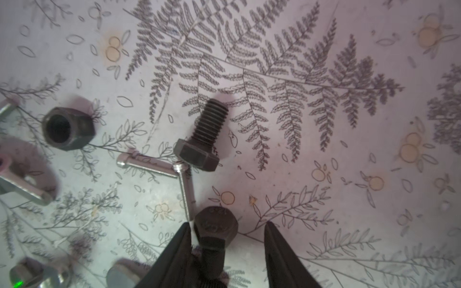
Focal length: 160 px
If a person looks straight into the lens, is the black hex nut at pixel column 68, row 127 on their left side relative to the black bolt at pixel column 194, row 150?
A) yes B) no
B
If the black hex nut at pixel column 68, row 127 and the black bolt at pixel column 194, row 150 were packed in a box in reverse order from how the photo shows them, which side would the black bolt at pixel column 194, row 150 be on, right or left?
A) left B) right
A
